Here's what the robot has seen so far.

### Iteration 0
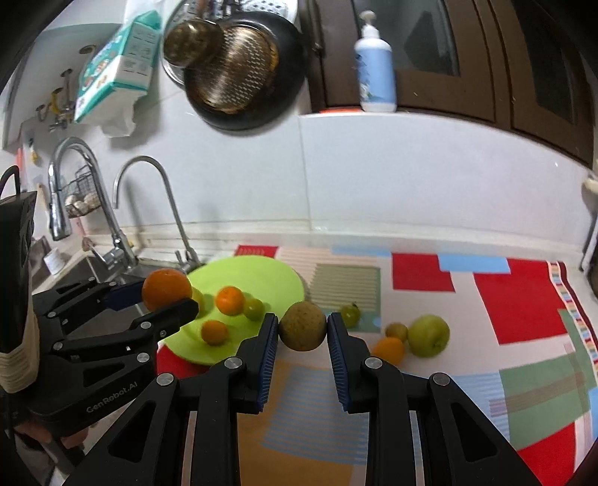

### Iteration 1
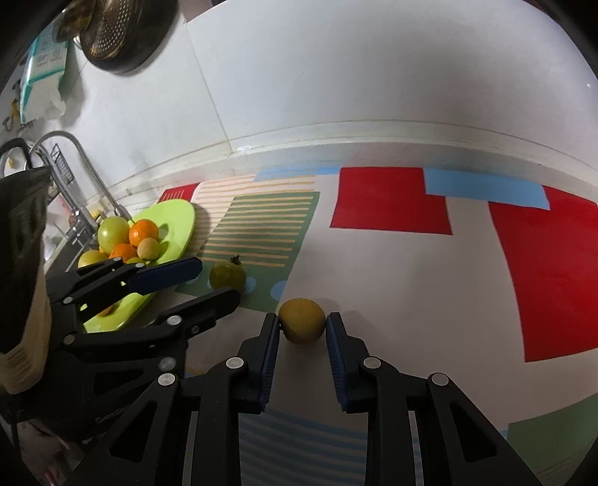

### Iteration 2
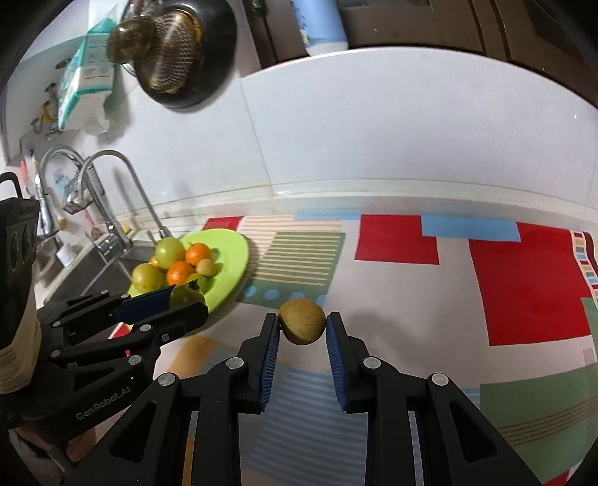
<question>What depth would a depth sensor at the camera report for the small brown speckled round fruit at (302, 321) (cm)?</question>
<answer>11.1cm.</answer>
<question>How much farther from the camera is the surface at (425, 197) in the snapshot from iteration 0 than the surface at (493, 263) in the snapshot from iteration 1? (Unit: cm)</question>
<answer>20.4cm.</answer>
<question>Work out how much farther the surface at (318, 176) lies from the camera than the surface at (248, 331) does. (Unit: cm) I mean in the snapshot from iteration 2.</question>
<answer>10.4cm.</answer>
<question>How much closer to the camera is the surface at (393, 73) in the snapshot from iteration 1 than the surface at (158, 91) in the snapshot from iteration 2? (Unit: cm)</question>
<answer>9.2cm.</answer>
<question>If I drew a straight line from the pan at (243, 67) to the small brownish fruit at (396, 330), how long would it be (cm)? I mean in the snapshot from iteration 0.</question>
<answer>40.5cm.</answer>
